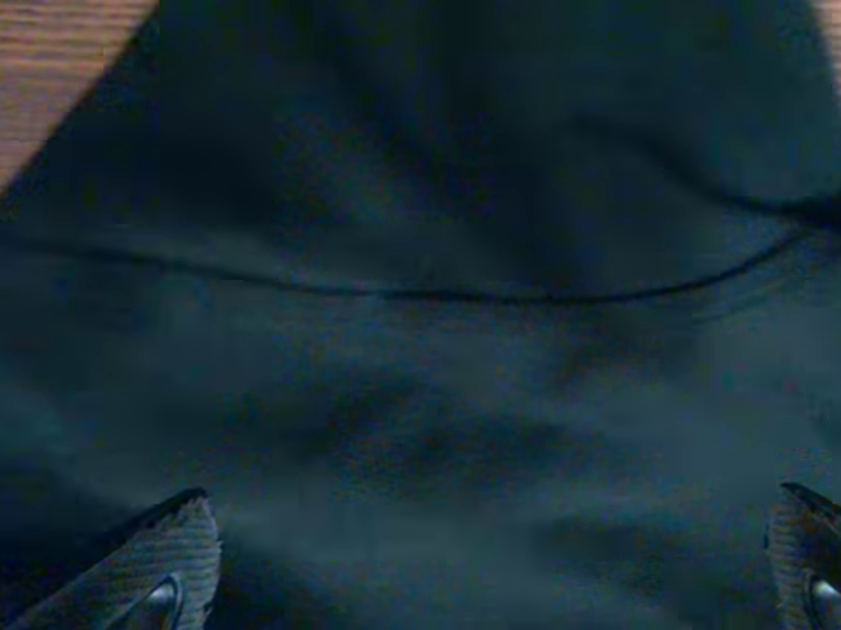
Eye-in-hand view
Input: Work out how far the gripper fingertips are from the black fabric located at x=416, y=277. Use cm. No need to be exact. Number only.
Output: 6
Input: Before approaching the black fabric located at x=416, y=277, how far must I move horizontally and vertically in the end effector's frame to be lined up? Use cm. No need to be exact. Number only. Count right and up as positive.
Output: -2, 2
